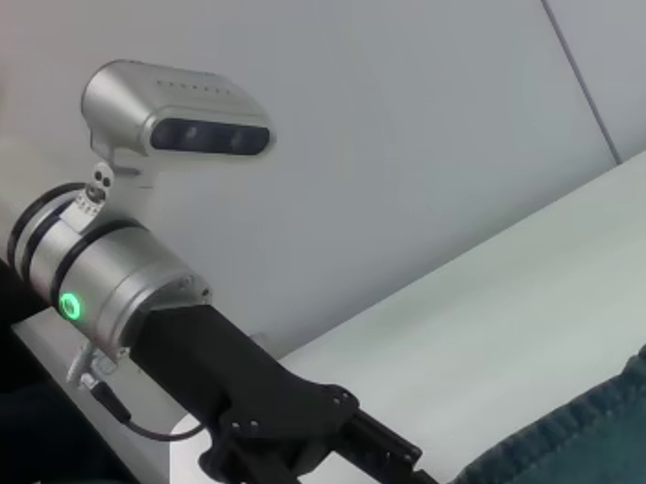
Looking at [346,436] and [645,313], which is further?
[645,313]

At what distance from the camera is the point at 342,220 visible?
84.6 cm

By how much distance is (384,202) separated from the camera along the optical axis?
0.846 m

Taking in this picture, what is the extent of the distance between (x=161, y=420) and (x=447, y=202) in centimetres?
28.1

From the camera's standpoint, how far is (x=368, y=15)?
807 mm

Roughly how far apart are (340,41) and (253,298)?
203 mm

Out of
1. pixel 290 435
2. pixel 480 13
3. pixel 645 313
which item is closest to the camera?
pixel 290 435

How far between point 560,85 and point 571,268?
0.617 feet

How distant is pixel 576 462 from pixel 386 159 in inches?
15.11

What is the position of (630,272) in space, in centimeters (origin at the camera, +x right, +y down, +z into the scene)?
(18.4, 1.8, 65.7)

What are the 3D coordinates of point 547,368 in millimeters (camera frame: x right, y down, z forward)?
(122, 69, 603)

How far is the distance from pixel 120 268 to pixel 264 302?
33.1 centimetres

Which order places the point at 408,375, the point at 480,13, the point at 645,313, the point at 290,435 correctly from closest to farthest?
the point at 290,435
the point at 645,313
the point at 408,375
the point at 480,13

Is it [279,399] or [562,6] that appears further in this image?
[562,6]

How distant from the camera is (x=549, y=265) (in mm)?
738

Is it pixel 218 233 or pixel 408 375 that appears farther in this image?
pixel 218 233

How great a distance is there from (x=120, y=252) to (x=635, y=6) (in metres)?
0.476

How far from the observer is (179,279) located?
0.536 m

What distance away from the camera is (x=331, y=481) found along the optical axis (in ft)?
2.033

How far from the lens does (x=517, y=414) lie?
1.885ft

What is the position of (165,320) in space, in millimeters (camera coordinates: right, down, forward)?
(-72, 36, 524)

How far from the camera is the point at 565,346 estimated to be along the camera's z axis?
0.615 metres

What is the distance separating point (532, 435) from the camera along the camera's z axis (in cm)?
51.4
